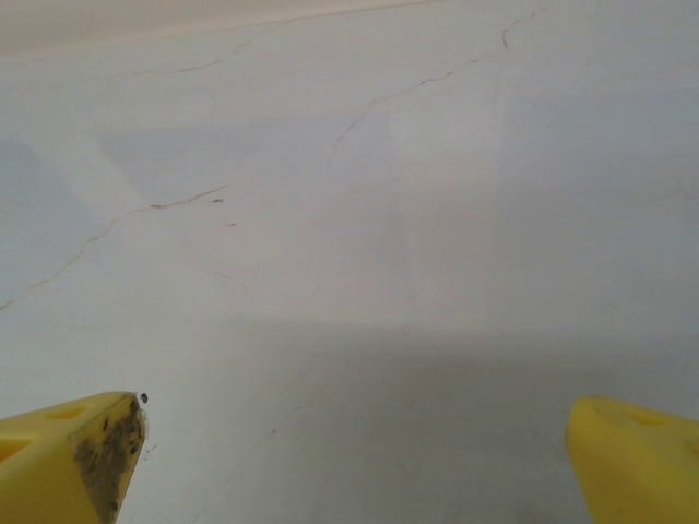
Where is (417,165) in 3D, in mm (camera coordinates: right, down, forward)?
(40, -52, 236)

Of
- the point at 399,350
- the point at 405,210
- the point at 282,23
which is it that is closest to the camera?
the point at 399,350

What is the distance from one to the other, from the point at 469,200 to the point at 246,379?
13.5cm

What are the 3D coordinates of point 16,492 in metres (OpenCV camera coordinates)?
(-0.047, 0.033, 0.061)

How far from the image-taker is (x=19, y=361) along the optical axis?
20.7 cm

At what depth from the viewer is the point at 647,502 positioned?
0.228 ft

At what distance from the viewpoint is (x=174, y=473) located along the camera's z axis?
0.524ft

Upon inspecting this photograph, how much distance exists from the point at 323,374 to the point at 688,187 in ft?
0.60

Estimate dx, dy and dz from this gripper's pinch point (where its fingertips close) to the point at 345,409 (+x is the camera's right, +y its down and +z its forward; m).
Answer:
(-0.002, 0.022, 0.068)

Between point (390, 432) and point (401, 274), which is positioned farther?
point (401, 274)

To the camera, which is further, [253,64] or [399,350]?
[253,64]

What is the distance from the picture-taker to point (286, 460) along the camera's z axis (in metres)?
0.15

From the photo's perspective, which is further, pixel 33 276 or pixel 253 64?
pixel 253 64

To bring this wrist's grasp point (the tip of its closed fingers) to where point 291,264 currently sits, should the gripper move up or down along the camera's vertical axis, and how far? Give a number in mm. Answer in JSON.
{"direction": "up", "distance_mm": 32}

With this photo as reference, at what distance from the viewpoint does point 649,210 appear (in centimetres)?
18.9

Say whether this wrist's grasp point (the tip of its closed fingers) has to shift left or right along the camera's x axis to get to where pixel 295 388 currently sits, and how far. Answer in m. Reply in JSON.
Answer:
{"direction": "left", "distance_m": 0.022}

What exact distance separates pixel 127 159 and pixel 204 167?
69 mm

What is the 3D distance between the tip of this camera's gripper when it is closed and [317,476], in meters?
0.07

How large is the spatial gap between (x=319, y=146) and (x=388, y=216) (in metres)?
0.08

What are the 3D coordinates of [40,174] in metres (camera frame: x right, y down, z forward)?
(-0.225, -0.064, 0.312)

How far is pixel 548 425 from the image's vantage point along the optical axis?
144 millimetres

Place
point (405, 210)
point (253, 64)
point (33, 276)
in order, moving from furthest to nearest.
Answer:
point (253, 64) > point (33, 276) > point (405, 210)

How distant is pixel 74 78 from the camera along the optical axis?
41.1cm

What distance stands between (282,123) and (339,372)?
18.4 centimetres

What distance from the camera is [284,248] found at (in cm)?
21.8

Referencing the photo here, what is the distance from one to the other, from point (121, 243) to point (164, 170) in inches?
2.46

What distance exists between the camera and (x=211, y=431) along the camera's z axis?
0.17 m
